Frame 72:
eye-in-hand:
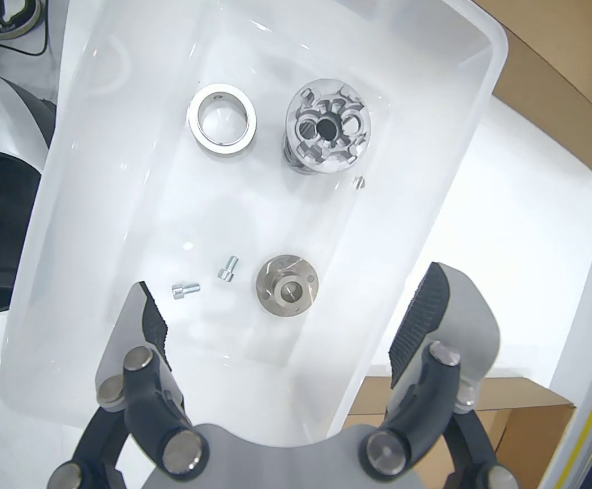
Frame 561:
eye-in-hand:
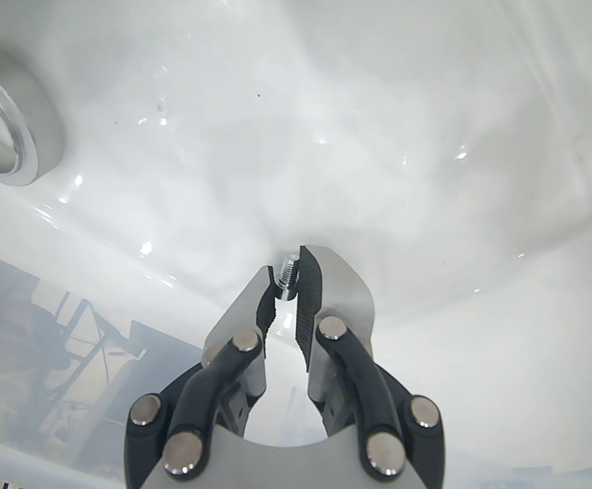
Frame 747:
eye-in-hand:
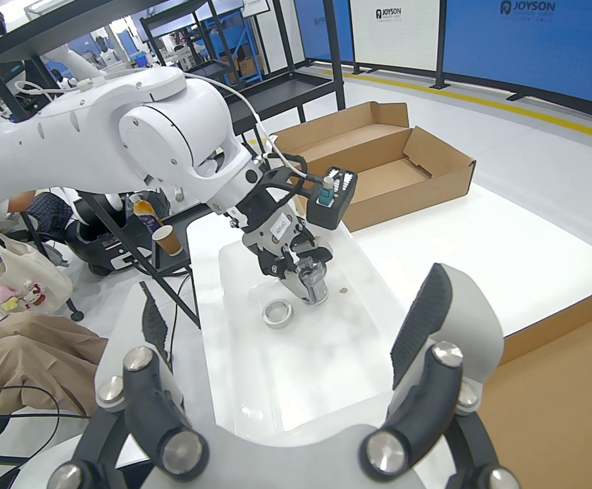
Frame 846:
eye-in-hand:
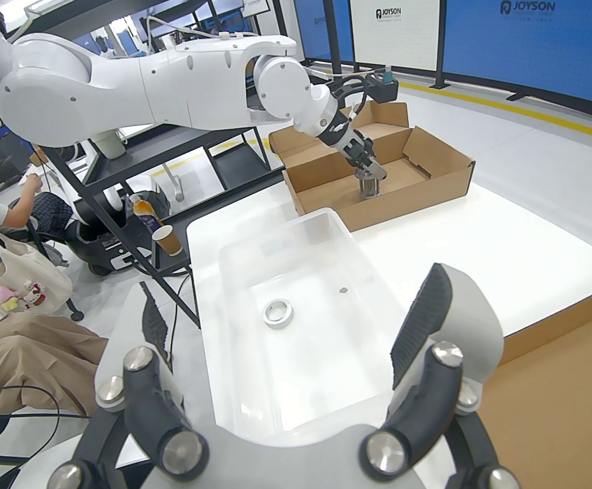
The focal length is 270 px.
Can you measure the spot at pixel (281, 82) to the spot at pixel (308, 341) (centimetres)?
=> 35.5 cm
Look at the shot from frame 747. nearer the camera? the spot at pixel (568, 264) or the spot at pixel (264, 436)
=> The spot at pixel (264, 436)
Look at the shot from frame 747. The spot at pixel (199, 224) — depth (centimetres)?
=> 68.8 cm
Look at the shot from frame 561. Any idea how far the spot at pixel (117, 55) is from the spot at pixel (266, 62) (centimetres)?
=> 5.3 cm
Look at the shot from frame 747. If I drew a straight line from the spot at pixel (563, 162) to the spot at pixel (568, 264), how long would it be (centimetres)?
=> 146.9 cm
